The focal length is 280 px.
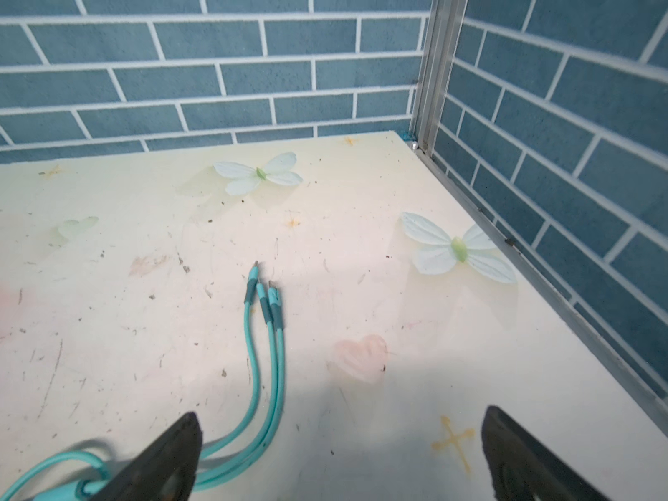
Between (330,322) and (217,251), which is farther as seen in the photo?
(217,251)

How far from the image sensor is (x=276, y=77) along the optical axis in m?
0.401

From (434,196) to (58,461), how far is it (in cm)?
35.4

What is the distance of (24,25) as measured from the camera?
0.319m

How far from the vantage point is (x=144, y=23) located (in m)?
0.337

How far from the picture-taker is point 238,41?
36.6 cm

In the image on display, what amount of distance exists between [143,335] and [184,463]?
0.475 feet

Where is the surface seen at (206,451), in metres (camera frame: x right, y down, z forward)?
(-0.067, 0.100, 0.146)

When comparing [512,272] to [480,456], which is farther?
[512,272]

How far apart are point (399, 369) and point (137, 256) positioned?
235mm

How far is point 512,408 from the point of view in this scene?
16.4 centimetres

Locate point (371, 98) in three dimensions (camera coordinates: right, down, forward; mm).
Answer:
(59, -219, 446)

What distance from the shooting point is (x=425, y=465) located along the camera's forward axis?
0.471ft

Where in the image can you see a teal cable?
(272, 368)

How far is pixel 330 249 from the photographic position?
0.848 ft

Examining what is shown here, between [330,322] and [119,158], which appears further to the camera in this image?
[119,158]

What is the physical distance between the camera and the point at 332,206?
1.006 ft

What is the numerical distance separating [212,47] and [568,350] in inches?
18.44
